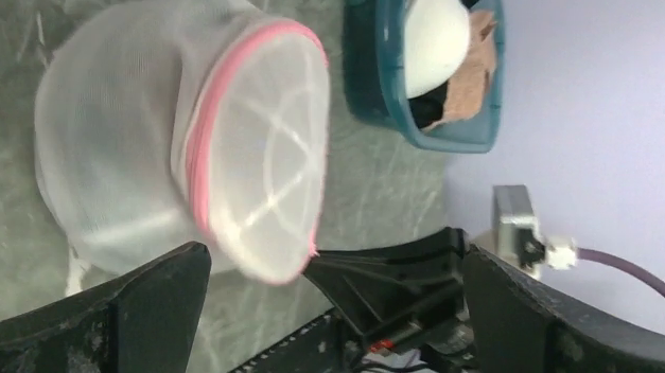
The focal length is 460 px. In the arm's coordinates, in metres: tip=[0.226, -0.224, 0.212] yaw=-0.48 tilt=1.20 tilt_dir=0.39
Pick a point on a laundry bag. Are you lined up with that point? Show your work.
Laundry bag: at (184, 94)
Where the gripper would land, going straight down: (31, 208)
Gap right in the image: about 0.021 m
Gap up in the image: about 0.058 m
Image right, in the arm's axes = (cos(yaw), sin(yaw)) = (cos(-0.48), sin(-0.48)) = (0.887, -0.462)
Image up, in the arm's axes = (-sin(yaw), cos(yaw)) = (0.462, 0.887)
Move = gap right * image right + gap up * image up = 0.021 * (0.887, -0.462) + 0.058 * (0.462, 0.887) = (0.045, 0.042) m
Target = tip + move = (0.226, -0.224) + (0.045, 0.042) = (0.271, -0.182) m
Length of the move = sqrt(0.045^2 + 0.042^2) = 0.062 m
Lined up (within 0.02 m)? 0.062 >= 0.02, so no
